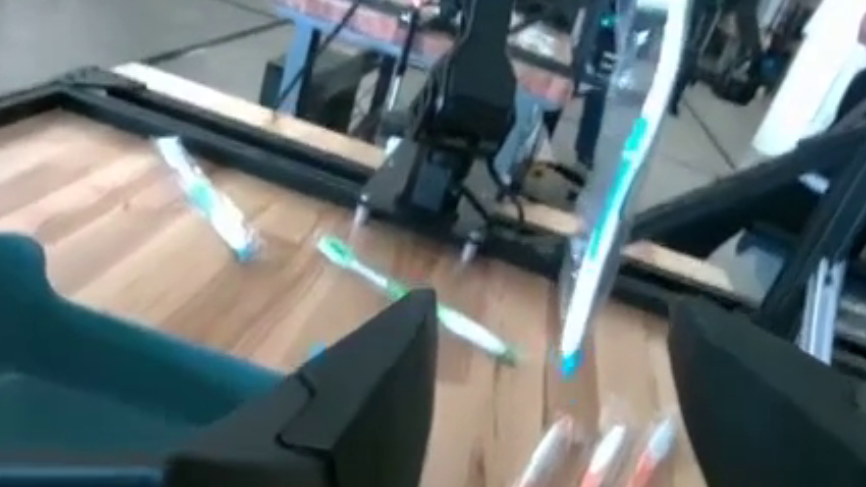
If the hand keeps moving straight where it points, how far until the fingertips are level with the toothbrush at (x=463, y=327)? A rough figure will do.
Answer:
36 cm
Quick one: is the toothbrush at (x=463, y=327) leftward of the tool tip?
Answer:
yes
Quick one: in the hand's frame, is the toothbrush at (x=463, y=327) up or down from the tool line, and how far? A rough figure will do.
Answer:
20 cm down
